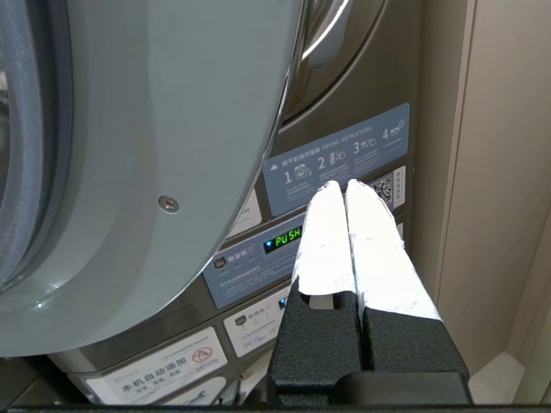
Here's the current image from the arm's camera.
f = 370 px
> How far off is the point at x=266, y=89 from the point at x=163, y=345? I need it in cm. Round it. Format: JSON
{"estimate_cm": 57}
> Guess how far the point at x=266, y=89 is from the lens. I need it in cm. Round it. Format: JSON
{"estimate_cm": 11}
> how far away is the point at x=521, y=258 from the camera in this shot
I need it in cm. Round it. Format: JSON
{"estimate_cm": 116}
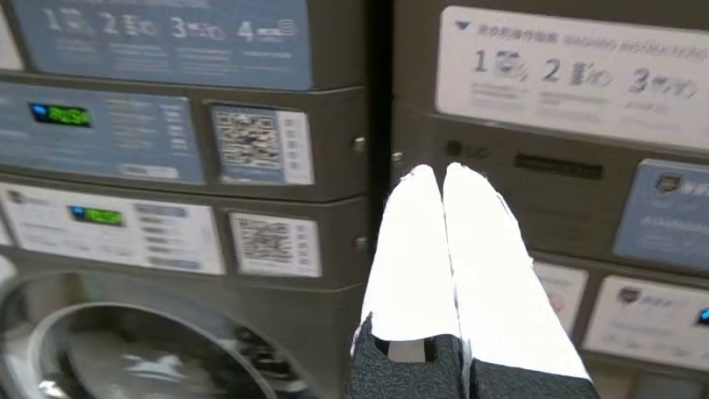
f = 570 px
> How far off is the point at x=324, y=95 from the point at x=558, y=33? I need it in cm. Round it. Format: JSON
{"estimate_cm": 23}
> Guess how far the point at x=213, y=395 is from the lens. I need it in cm. Round it. Format: JSON
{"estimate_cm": 92}
> how far away is the point at x=445, y=108 from the camera in this shot
I need it in cm. Round it. Format: JSON
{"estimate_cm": 51}
